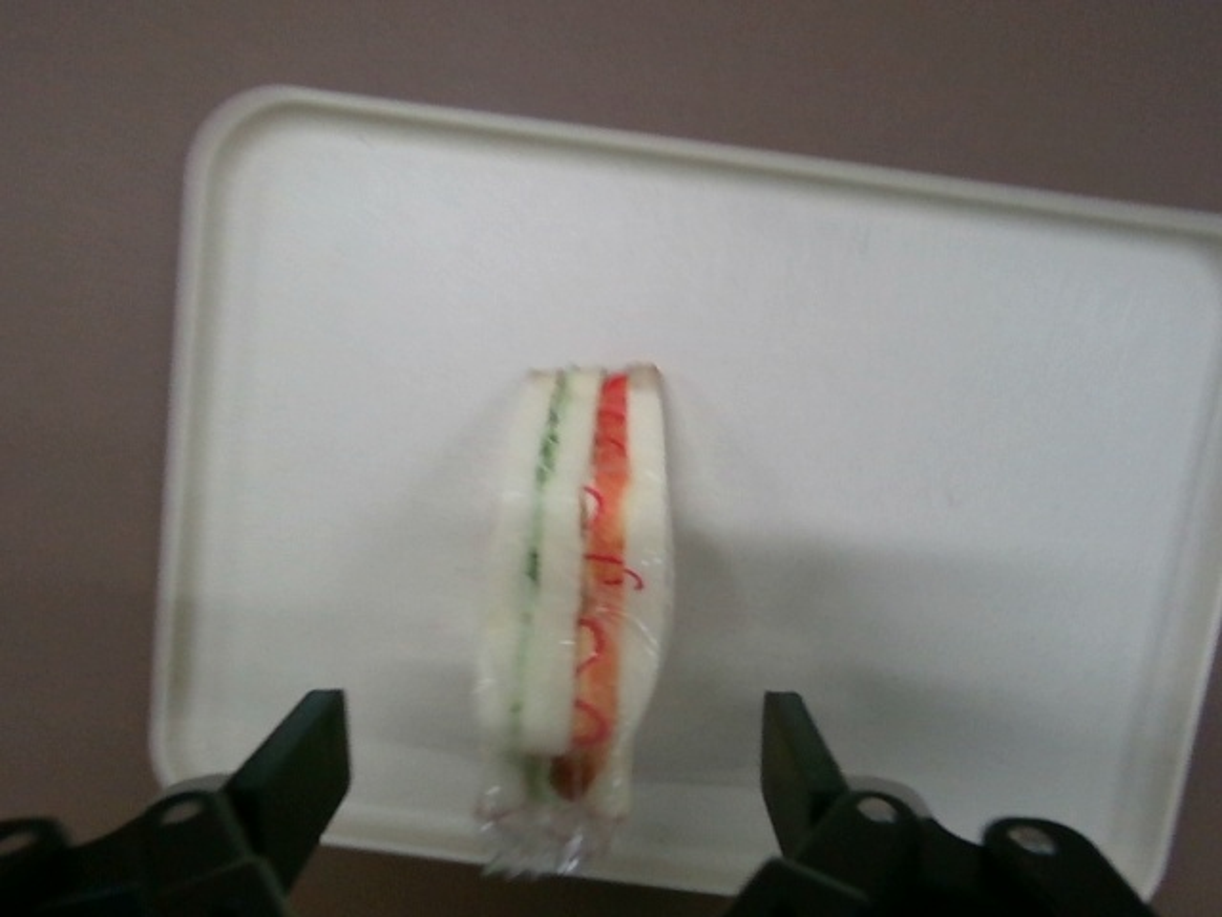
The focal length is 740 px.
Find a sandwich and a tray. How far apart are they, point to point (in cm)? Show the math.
Sandwich: at (573, 610), depth ≈ 20.5 cm
Tray: at (917, 438), depth ≈ 26.7 cm
Gap in the image plane ≈ 13.0 cm
Depth gap = 26.7 − 20.5 = 6.2 cm
Distance = √(gap in the image plane² + depth gap²) = √(13.0² + 6.2²) = 14.4 cm
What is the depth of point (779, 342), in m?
0.26
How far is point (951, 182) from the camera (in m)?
0.26
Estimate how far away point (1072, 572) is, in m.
0.27
